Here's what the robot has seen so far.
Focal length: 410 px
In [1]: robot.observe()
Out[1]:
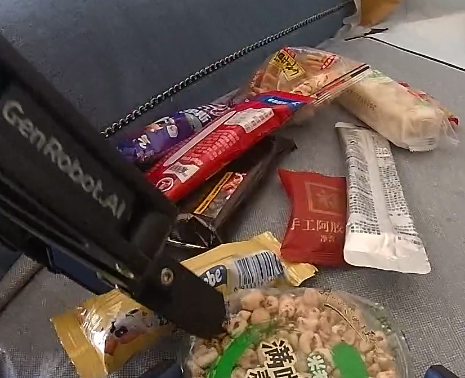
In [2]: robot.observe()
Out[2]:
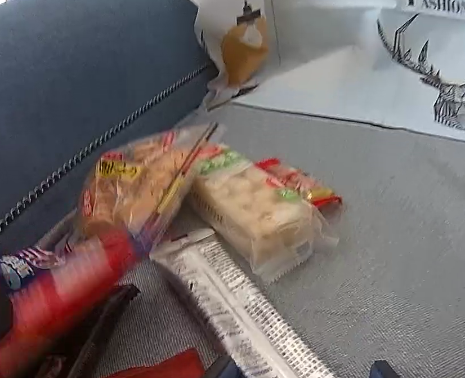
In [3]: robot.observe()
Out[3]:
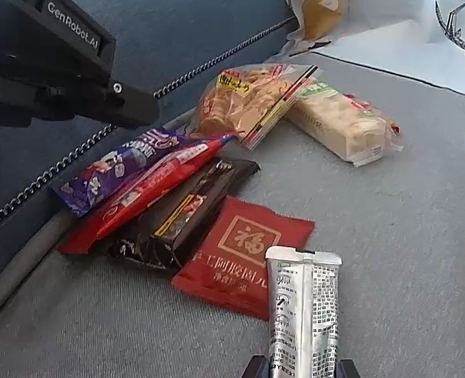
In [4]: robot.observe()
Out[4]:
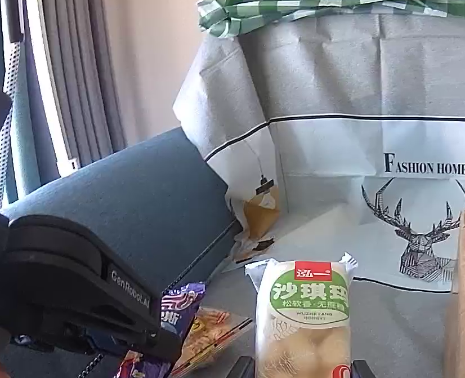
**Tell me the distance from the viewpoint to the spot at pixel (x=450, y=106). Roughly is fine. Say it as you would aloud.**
five hundred fifty-nine millimetres

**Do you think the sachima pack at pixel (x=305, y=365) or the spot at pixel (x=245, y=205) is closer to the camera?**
the sachima pack at pixel (x=305, y=365)

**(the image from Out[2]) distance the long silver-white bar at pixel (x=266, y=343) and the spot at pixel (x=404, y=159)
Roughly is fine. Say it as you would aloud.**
one hundred eighty-nine millimetres

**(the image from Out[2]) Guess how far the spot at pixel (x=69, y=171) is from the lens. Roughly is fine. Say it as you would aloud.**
three hundred one millimetres

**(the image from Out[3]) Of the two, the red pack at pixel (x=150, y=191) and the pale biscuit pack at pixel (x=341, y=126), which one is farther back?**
the pale biscuit pack

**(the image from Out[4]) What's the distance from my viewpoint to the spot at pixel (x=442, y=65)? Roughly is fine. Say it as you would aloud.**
five hundred fifty-six millimetres

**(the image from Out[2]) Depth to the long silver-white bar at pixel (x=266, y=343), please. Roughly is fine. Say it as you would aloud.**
one hundred seventy-two millimetres

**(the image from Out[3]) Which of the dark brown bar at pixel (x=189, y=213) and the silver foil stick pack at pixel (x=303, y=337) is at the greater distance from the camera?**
the dark brown bar

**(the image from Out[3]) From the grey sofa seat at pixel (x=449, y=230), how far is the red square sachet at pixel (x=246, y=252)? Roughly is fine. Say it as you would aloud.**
one hundred thirty millimetres

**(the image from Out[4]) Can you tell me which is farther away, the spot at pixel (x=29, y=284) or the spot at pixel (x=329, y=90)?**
the spot at pixel (x=329, y=90)

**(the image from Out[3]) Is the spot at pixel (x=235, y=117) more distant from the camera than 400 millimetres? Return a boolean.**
false

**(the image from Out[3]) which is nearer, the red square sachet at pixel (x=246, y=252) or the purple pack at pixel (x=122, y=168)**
the red square sachet

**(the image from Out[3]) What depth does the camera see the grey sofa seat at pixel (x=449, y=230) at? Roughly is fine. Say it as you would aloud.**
two hundred forty millimetres

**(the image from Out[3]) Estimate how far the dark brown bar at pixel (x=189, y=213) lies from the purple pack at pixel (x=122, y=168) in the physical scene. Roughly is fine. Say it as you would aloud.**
seventy-six millimetres

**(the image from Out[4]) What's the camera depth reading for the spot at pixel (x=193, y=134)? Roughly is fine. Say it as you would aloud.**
six hundred twenty-eight millimetres

